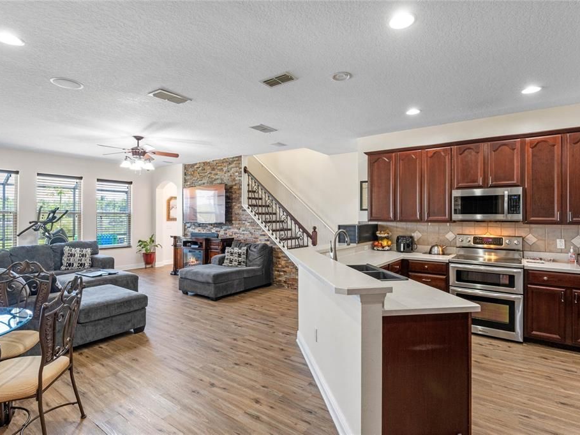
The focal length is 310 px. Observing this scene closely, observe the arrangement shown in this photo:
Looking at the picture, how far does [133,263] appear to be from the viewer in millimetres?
8533

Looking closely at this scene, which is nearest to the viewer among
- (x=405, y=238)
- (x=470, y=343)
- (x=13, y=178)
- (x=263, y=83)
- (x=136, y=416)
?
(x=470, y=343)

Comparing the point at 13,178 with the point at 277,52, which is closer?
the point at 277,52

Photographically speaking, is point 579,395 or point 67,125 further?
point 67,125

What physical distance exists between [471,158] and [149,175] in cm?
812

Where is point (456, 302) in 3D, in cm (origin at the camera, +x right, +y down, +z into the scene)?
(107, 54, 199)

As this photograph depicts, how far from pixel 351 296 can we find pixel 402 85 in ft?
7.68

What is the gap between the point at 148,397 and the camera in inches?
101

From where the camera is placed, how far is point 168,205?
9.60m

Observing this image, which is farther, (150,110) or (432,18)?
(150,110)

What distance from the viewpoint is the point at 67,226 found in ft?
23.6

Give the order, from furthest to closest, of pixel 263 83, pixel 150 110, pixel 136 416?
pixel 150 110
pixel 263 83
pixel 136 416

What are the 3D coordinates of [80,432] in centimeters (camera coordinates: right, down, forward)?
(-145, 149, 214)

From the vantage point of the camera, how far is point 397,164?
15.6 feet

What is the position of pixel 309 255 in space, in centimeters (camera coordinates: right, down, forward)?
(19, 38, 307)

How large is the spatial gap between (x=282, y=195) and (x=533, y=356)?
5885mm

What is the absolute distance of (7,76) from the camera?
2917 millimetres

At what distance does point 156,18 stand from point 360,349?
8.14ft

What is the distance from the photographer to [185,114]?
4.08 metres

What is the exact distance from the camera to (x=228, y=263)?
21.3ft

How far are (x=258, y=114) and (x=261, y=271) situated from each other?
11.3 feet

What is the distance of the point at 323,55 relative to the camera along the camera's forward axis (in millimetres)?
2561

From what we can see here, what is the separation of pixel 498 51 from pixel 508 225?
2.54 meters
